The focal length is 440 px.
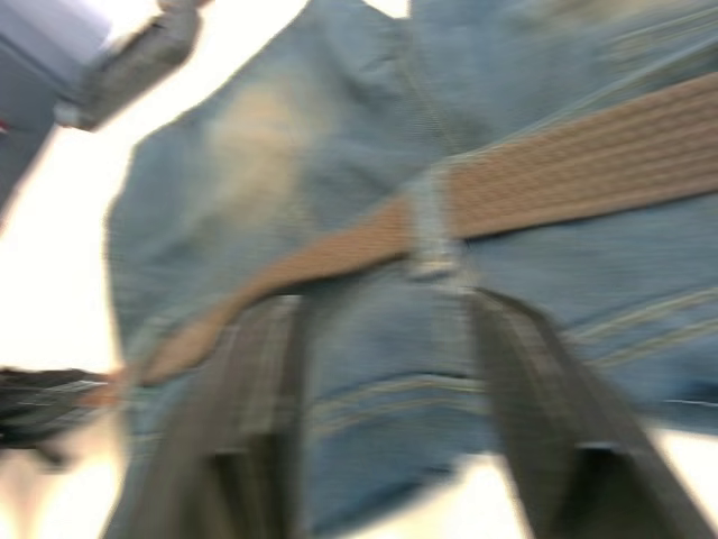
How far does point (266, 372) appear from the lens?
6.7cm

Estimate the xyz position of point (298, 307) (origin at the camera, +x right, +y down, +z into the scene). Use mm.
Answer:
(-11, 8, 85)

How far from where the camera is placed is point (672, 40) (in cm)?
15.7

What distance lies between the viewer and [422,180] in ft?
0.647

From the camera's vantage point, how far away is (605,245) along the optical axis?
13.6cm

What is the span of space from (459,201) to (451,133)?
0.044m

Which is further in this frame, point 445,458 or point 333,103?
point 333,103

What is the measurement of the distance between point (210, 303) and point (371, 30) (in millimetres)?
190

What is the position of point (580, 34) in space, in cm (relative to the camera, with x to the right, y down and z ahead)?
(9.6, -9.9, 18.5)

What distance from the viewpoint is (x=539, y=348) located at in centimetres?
7.0

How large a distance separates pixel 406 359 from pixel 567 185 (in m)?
0.082

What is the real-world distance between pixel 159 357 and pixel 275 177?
12.7cm

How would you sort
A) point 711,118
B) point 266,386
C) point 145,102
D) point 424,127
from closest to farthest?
point 266,386
point 711,118
point 424,127
point 145,102

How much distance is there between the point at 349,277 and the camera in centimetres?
19.1

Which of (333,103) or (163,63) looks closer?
(333,103)

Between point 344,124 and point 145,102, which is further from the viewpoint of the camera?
point 145,102

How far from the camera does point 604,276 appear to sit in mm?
131

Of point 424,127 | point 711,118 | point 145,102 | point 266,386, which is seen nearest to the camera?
point 266,386

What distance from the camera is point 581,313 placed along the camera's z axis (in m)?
0.127

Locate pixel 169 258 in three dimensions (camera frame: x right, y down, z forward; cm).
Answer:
(-13.1, -0.3, 30.5)

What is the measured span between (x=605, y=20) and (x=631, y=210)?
99 mm

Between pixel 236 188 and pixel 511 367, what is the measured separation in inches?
9.76

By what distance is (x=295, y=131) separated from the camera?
0.274 meters
